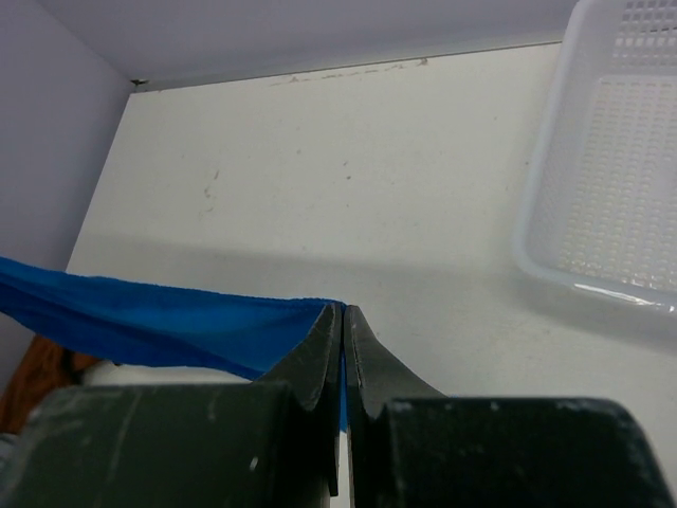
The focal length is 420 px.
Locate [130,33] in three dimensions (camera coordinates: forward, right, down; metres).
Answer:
(0.782, -0.412, -0.432)

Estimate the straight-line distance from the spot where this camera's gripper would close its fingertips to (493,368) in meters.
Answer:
0.384

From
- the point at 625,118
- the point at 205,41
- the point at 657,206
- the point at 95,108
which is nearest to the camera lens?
the point at 657,206

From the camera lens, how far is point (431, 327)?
518 mm

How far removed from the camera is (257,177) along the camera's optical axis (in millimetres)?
696

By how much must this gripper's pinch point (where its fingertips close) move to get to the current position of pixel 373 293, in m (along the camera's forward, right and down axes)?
(0.409, 0.037, 0.026)

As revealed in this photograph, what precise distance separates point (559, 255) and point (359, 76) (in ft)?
1.383

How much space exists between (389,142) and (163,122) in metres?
0.494

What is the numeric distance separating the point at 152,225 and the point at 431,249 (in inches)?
20.04

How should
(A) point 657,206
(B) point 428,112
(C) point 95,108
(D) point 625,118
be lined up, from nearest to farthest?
(A) point 657,206 → (D) point 625,118 → (B) point 428,112 → (C) point 95,108

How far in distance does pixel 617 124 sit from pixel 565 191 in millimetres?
104

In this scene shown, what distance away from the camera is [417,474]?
30 millimetres

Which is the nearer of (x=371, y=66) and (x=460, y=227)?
(x=460, y=227)

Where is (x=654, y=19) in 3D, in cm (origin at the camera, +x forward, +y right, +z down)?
(47.1, 35.1, -27.5)

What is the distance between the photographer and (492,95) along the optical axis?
582mm

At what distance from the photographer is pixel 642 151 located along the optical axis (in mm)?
485

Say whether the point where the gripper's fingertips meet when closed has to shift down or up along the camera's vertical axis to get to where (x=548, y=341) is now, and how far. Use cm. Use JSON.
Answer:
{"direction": "down", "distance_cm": 7.3}

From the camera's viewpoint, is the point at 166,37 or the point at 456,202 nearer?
the point at 456,202

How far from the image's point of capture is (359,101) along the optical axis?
2.183 ft

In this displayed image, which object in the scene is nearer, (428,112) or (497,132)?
(497,132)

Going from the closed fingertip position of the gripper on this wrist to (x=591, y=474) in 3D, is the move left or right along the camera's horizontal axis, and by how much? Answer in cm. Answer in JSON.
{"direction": "right", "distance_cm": 1.9}

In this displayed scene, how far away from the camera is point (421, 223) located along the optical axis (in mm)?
564

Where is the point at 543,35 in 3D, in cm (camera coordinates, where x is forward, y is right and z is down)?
(58.1, 27.7, -31.8)

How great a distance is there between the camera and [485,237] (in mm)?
526

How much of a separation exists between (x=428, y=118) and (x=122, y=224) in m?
0.592

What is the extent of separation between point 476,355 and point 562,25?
0.465m

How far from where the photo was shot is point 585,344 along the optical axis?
45.1 centimetres
